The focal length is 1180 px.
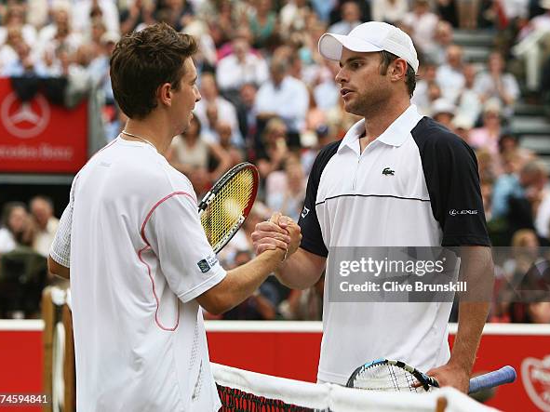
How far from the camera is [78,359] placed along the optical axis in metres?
3.63

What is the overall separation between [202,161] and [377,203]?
775 centimetres

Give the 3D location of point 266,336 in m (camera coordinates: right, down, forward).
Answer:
(-0.05, 0.83, 7.51)

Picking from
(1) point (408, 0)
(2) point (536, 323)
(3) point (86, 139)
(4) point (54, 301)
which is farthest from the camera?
(1) point (408, 0)

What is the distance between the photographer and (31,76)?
41.1ft

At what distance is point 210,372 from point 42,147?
9.27m

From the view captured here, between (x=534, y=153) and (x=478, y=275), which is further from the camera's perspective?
(x=534, y=153)

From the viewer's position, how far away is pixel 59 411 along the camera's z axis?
266 inches

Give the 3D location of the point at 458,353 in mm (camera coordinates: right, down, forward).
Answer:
(633, 511, 4061)

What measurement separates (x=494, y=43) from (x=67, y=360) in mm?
11147

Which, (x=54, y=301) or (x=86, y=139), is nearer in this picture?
(x=54, y=301)

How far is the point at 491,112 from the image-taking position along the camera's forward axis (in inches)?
521

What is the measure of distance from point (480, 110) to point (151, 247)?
10711mm

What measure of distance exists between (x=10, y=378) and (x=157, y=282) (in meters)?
4.20

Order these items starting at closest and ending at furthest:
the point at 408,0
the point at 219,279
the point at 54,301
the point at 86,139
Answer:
the point at 219,279
the point at 54,301
the point at 86,139
the point at 408,0

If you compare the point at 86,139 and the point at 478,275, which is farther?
the point at 86,139

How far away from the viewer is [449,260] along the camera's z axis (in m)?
4.25

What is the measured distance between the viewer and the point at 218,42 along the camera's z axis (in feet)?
48.6

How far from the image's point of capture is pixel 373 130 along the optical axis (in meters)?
4.49

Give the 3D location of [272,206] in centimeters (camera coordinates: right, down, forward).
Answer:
(-3, 0, 1150)

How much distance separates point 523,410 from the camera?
7.46 m

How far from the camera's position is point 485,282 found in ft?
13.6

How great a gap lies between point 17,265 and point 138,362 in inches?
254
